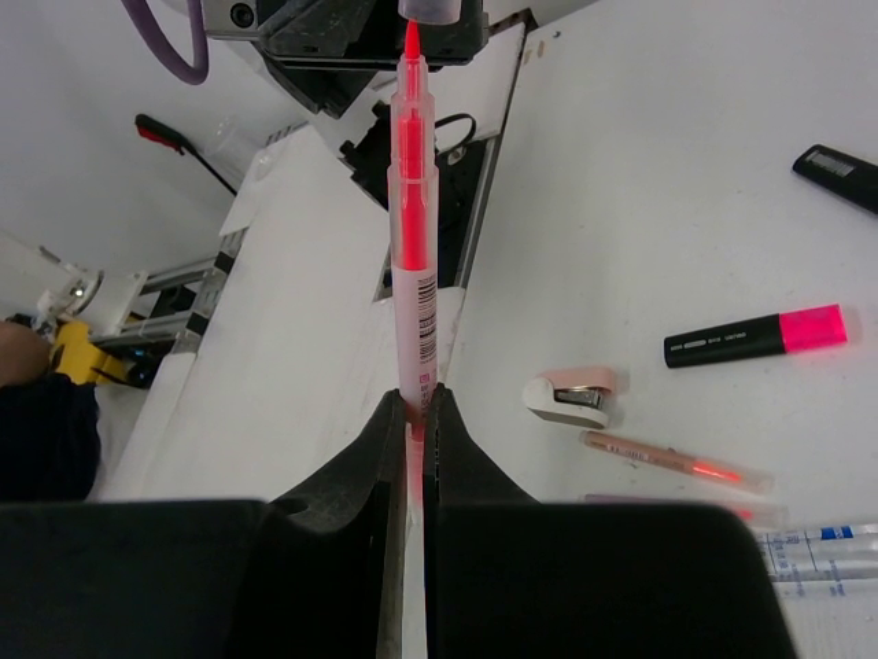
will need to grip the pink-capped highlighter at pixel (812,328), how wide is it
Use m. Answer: Approximately 0.024 m.
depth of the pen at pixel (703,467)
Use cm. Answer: Approximately 33.9 cm.
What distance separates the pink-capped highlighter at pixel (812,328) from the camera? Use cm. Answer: Roughly 32.7 cm from the viewpoint.
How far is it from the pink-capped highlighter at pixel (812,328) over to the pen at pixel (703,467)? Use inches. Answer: Approximately 4.2 in.
